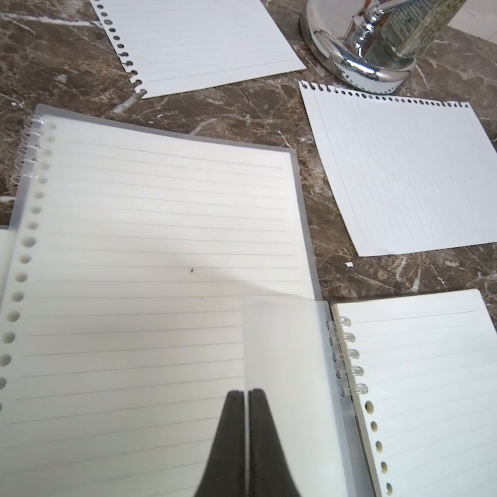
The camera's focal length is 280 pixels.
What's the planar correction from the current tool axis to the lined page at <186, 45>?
5.2 cm to the left, 12.7 cm up
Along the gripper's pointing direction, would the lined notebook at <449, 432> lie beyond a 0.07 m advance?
no
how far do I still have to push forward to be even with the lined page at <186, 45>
24.5 cm
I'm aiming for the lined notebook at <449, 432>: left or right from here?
right
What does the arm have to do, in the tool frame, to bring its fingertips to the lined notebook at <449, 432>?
13.7 cm to the right, 9.8 cm down, 5.1 cm forward
